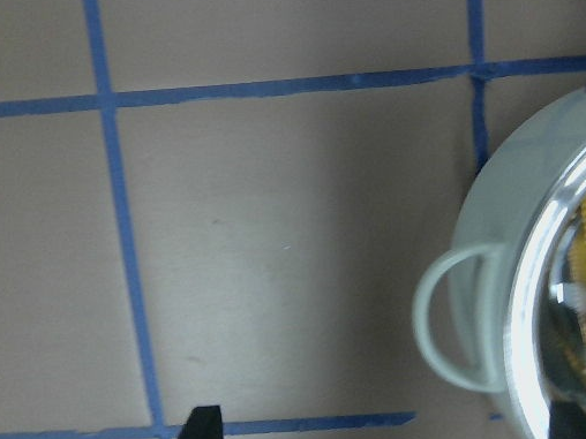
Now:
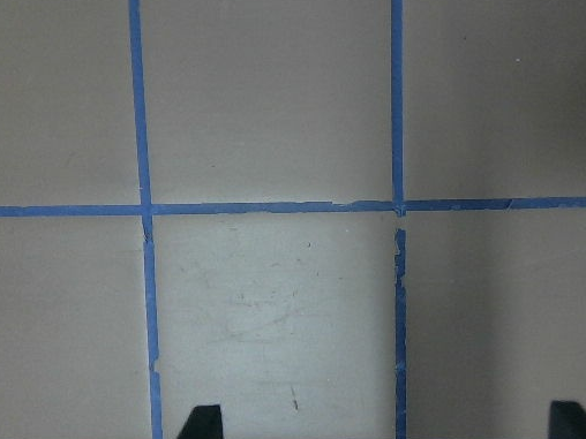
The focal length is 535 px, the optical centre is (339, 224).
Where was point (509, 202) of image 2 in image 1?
[294, 425]
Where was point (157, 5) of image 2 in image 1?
out of view
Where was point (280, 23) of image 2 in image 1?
out of view
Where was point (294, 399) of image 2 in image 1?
out of view
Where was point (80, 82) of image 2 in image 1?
out of view
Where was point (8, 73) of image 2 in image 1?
out of view
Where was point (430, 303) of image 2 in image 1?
out of view
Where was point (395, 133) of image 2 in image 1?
[139, 345]
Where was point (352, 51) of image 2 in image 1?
[71, 246]
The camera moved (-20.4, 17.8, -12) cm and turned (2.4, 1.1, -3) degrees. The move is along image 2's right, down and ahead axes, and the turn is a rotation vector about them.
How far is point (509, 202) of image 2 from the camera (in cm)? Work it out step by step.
In image 1: (294, 425)
Lens distortion: small
With the camera's turn undone = (294, 425) rotated by (-2.4, -1.1, 3) degrees = (272, 448)
Parallax in y = 448 − 202 = 246 px
Pixels from centre = 448 − 224 = 224 px
Depth = (focal length × move down − pixels from centre × move ahead) / parallax = (535 × 17.8 − 224 × (-12)) / 246 = (9523 − (-2688)) / 246 = 12211 / 246 = 49.6 cm
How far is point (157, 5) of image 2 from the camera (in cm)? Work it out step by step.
In image 1: out of view, so can't triangulate
Depth ≈ 48.4 cm
